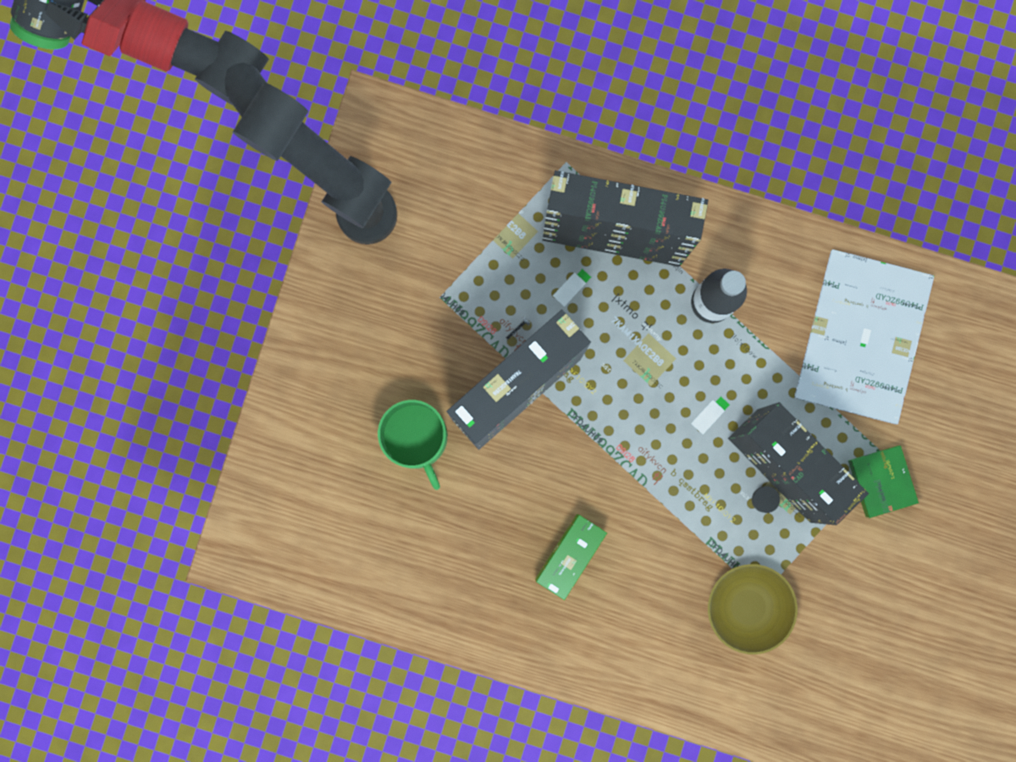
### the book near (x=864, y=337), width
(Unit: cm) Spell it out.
Fifteen centimetres.

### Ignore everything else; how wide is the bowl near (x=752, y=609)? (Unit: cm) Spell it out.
Twelve centimetres.

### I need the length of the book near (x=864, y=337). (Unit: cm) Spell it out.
Twenty-one centimetres.

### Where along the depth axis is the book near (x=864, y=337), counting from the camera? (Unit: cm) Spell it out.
Two hundred forty-seven centimetres.

